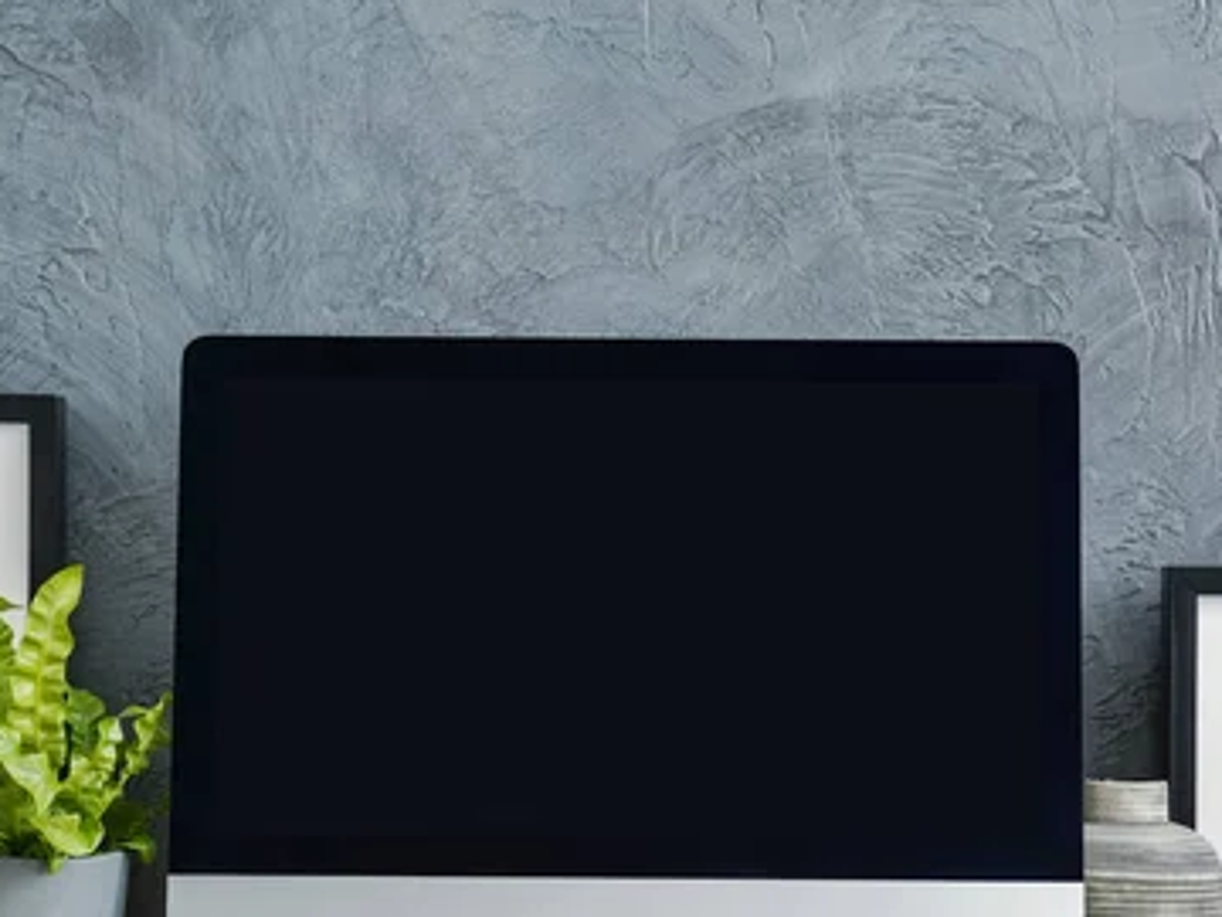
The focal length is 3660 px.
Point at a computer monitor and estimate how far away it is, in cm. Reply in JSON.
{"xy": [629, 684], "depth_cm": 210.9}
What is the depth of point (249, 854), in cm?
209.0
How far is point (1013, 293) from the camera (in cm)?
227.6
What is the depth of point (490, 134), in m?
2.27
